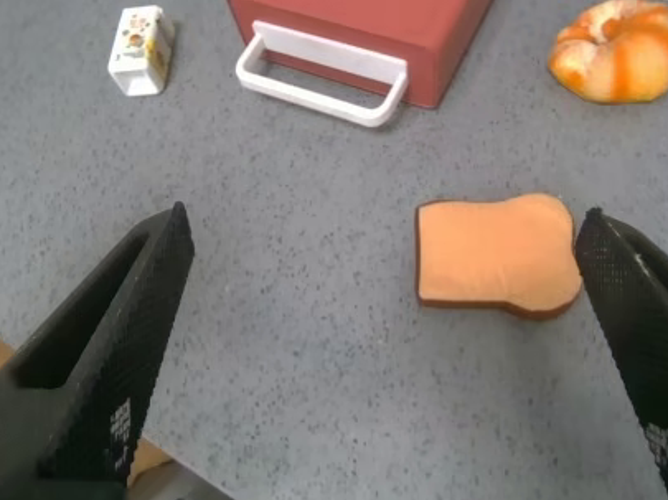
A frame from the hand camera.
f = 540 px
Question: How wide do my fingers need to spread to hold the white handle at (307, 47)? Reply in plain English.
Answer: The white handle at (307, 47) has a width of 6.2 cm.

